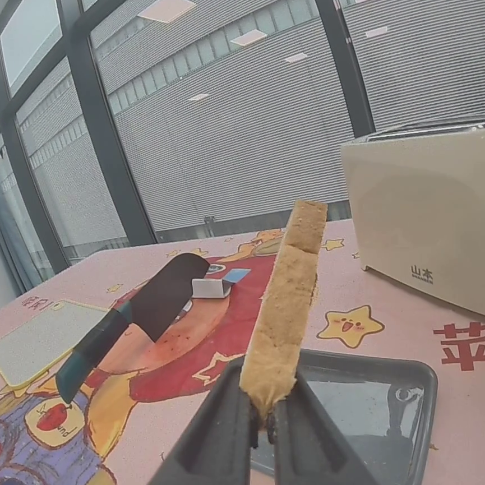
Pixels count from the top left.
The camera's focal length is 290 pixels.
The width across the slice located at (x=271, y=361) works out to 0.014m.
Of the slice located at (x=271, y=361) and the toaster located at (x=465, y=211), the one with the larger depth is the toaster.
